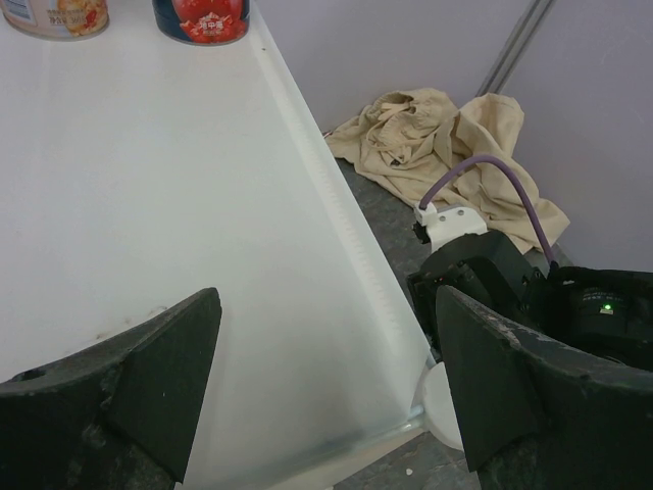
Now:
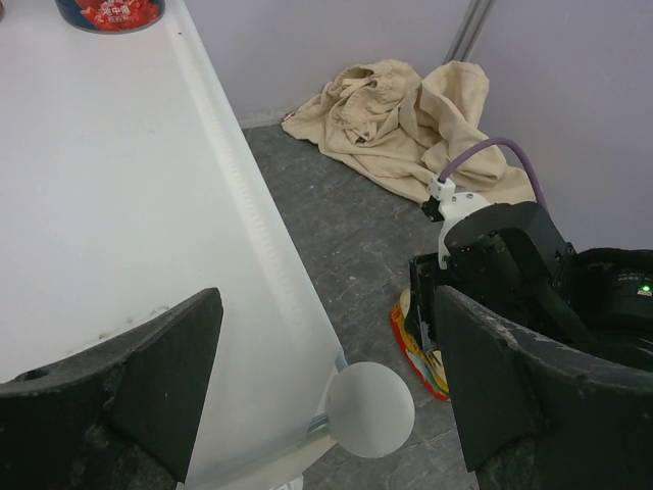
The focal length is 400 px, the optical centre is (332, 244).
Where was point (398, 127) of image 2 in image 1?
[432, 152]
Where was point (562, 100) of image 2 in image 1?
[594, 137]
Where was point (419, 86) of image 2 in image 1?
[457, 114]
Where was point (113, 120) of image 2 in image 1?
[210, 123]
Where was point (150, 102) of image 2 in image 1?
[241, 109]
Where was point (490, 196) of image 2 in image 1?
[518, 225]
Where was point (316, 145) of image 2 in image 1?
[352, 164]
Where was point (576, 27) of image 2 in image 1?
[613, 68]
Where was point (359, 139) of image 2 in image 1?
[394, 161]
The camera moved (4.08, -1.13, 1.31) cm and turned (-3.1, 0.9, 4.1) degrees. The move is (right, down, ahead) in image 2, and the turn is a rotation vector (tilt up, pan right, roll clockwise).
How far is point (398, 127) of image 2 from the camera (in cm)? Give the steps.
Match in image 1: (432, 152)
Lens distortion: small
With the camera's turn undone = (432, 152) rotated by (3.1, -0.9, -4.1) degrees = (419, 122)
Parallax in x = 419 − 398 = 21 px
Pixels from centre = 419 − 332 = 87 px
Depth = (focal length × move right − pixels from centre × move ahead) ÷ parallax = (400 × 4.08 − 87 × 1.31) ÷ 21 = (1632 − 113.97) ÷ 21 = 1518.03 ÷ 21 = 72.3 cm
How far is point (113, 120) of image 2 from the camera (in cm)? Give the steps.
Match in image 1: (210, 123)
Lens distortion: small
With the camera's turn undone = (210, 123) rotated by (3.1, -0.9, -4.1) degrees = (192, 108)
Parallax in x = 192 − 113 = 79 px
Pixels from centre = 192 − 332 = -140 px
Depth = (focal length × move right − pixels from centre × move ahead) ÷ parallax = (400 × 4.08 − (-140) × 1.31) ÷ 79 = (1632 − (-183.4)) ÷ 79 = 1815.4 ÷ 79 = 23.0 cm
